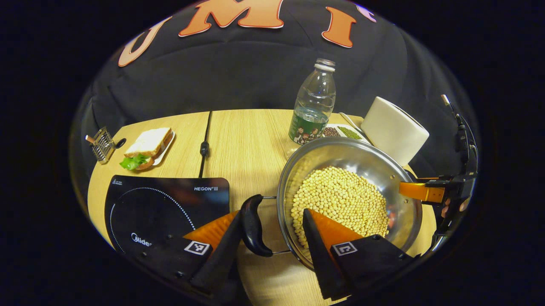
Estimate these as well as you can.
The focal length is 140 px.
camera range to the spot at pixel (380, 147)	13 inches
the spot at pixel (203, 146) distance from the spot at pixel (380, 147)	19 inches
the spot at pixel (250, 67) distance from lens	13 inches
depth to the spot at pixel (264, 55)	12 inches
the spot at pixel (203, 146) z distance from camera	10 inches
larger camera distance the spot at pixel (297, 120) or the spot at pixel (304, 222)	The spot at pixel (297, 120)
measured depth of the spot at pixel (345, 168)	9 inches
